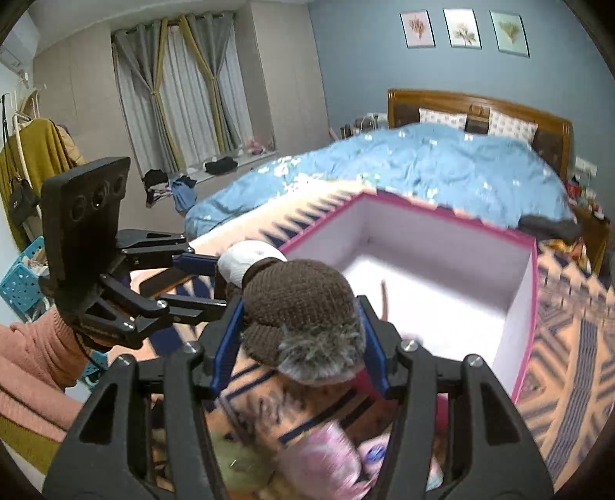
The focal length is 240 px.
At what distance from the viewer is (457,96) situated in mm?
1359

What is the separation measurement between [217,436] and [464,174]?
116.2 cm

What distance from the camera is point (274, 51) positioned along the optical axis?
177.1cm

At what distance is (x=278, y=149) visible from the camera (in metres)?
2.298

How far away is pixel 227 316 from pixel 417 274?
32.1cm

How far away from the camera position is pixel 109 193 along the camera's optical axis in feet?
0.439

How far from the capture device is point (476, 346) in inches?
8.68

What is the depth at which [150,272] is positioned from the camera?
0.453 meters

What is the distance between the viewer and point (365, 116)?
218.6 centimetres

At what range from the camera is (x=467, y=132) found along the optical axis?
139.7 cm

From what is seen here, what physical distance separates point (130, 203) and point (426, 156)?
216.3 centimetres

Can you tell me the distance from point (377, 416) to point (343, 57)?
9.283ft

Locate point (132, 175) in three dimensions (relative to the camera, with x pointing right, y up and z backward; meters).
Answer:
(-1.446, 0.603, -1.516)

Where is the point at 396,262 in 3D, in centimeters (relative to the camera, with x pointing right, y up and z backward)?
(14.6, -2.2, -37.1)

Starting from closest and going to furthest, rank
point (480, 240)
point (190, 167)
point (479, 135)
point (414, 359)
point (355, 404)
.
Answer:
point (414, 359)
point (355, 404)
point (480, 240)
point (479, 135)
point (190, 167)

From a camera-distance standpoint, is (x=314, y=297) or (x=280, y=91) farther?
(x=280, y=91)

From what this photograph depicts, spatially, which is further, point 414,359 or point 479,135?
point 479,135

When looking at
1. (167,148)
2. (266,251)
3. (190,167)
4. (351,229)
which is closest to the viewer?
(266,251)

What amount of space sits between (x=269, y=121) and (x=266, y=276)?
2.446m

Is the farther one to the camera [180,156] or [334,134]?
[334,134]

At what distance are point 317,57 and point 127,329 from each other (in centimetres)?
303.8

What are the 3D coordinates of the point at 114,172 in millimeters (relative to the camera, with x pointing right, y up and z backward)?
(-149, 59, -132)

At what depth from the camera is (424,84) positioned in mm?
1546
